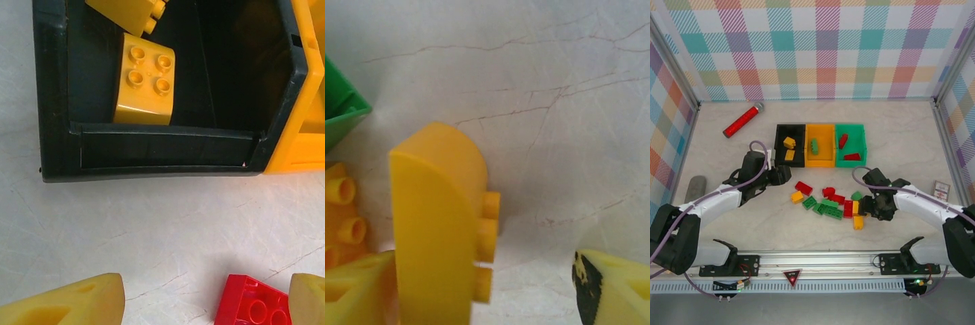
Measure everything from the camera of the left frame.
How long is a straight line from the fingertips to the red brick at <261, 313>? That's about 0.091 m.
